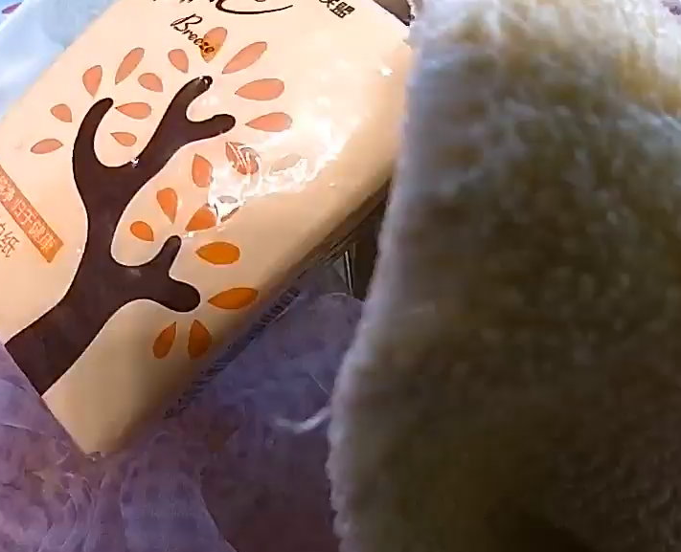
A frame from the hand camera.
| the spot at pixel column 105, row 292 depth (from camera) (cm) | 7.3 |
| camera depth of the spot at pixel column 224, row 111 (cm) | 7.5 |
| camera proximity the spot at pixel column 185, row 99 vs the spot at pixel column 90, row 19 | spot at pixel column 185, row 99 |
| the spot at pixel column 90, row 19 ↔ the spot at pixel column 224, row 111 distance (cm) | 8.3 |
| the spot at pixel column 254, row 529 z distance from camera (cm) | 7.3 |
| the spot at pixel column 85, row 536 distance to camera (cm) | 6.5 |
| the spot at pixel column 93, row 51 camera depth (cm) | 7.9 |
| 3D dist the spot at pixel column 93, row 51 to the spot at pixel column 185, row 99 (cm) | 1.9 |
